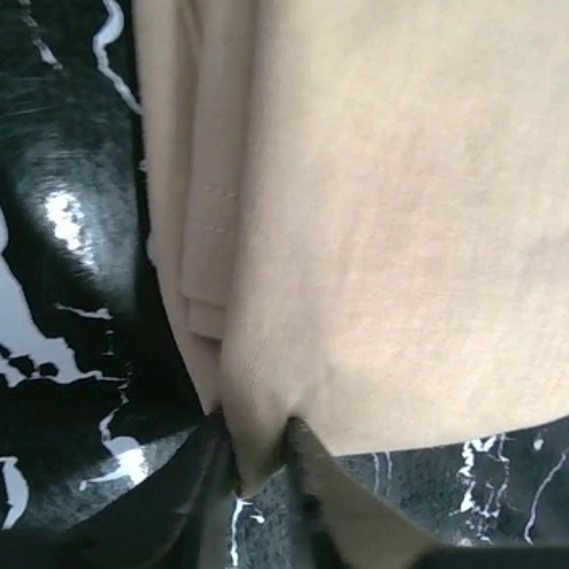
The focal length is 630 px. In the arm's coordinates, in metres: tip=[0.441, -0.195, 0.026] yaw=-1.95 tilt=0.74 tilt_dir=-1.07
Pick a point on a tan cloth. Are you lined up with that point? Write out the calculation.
Tan cloth: pixel (466, 202)
Going straight down, the gripper lands at: (258, 435)
Offset right in the picture ≈ 0.049 m
Offset up in the picture ≈ 0.054 m
Picture right, in the arm's axes = (cos(yaw), sin(yaw)) = (cos(-1.95), sin(-1.95)) = (-0.370, -0.929)
Picture up, in the arm's axes = (-sin(yaw), cos(yaw)) = (0.929, -0.370)
Move = offset right × picture right + offset up × picture up = 0.049 × (-0.370, -0.929) + 0.054 × (0.929, -0.370) = (0.032, -0.066) m
New position = tip + move = (0.441, -0.195) + (0.032, -0.066) = (0.473, -0.261) m
Distance to move = √(0.032² + (-0.066)²) = 0.073 m
Lined up (within 0.02 m)? 0.073 ≥ 0.02, so no
